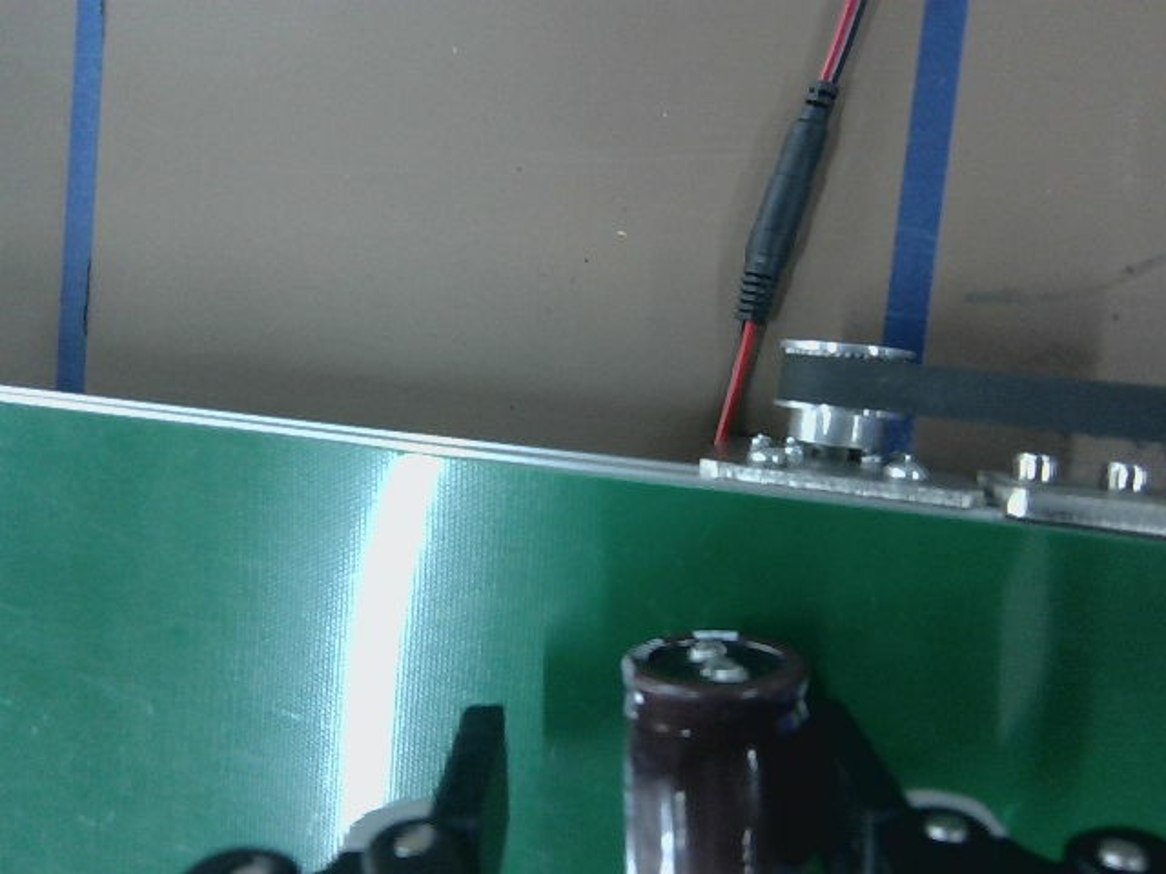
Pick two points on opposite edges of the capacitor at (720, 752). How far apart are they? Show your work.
True span: about 3.2 cm
Edge pixels: (625, 754), (822, 751)
Span in pixels = sqrt((822 - 625)^2 + (754 - 751)^2) = 197 px
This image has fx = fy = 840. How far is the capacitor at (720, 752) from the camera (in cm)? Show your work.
Depth = focal length * true span / span in pixels = 840 * 3.2 / 197 = 13.6 cm
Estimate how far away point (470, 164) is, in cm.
23.0
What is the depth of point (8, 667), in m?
0.20
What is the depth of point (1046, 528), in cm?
14.6
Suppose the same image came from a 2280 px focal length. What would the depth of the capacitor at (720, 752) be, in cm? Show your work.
Depth = focal length * true span / span in pixels = 2280 * 3.2 / 197 = 37.0 cm
